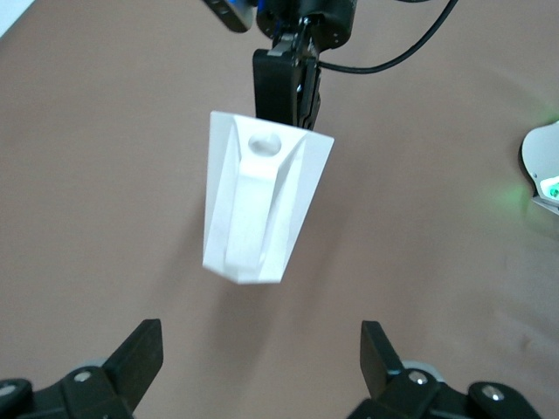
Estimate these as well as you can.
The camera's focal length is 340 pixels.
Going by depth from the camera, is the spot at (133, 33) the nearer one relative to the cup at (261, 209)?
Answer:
no
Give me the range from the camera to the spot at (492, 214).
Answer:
0.649 meters
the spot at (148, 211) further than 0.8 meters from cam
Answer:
no
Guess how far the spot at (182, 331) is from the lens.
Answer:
0.501 meters
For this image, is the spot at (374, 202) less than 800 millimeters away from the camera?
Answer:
yes
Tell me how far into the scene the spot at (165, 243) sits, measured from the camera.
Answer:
0.525 meters
